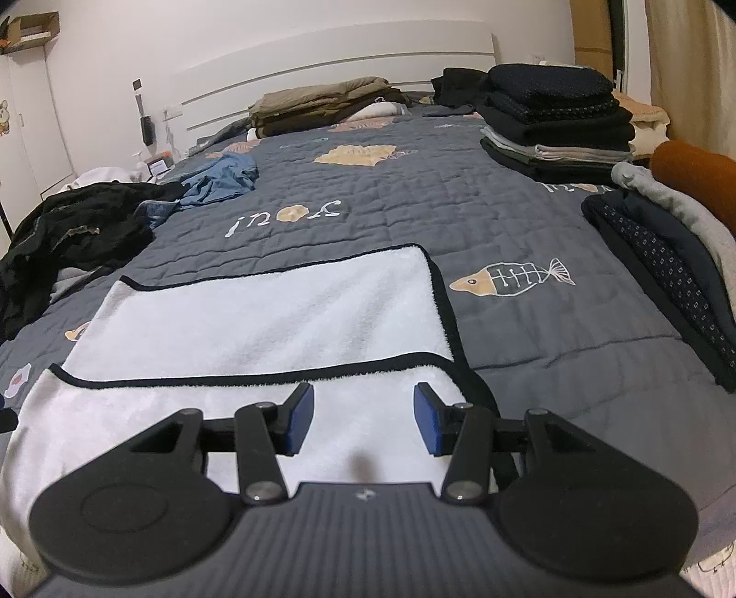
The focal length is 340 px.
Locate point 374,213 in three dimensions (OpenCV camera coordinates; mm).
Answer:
(16, -150, 524)

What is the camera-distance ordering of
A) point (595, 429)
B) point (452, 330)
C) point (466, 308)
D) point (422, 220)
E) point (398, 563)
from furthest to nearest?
point (422, 220) > point (466, 308) > point (452, 330) > point (595, 429) > point (398, 563)

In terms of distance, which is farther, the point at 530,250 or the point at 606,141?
the point at 606,141

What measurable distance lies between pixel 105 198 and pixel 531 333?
789 mm

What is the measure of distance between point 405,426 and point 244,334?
16.7 cm

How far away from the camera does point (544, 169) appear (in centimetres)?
53.2

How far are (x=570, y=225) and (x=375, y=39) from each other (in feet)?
5.06

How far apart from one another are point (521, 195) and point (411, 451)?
1.541 ft

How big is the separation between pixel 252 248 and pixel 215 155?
3.534ft

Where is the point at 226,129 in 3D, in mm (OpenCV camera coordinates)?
(-700, -913, 1466)

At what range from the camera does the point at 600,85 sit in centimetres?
43.1

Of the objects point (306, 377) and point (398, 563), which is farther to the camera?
point (306, 377)

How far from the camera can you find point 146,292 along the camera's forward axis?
0.40m

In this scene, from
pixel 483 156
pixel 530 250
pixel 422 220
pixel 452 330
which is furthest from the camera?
pixel 483 156

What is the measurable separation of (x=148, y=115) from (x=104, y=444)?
2183 millimetres

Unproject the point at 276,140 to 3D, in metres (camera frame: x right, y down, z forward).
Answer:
(-0.349, -0.669, 1.215)

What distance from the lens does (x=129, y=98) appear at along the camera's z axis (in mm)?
1457

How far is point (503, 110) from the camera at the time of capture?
23.64 inches

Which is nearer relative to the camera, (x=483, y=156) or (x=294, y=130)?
(x=483, y=156)

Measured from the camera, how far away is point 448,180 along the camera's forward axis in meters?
0.59

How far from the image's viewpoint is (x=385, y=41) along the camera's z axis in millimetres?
1323

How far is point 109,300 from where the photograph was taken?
14.74 inches

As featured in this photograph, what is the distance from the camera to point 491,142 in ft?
2.38
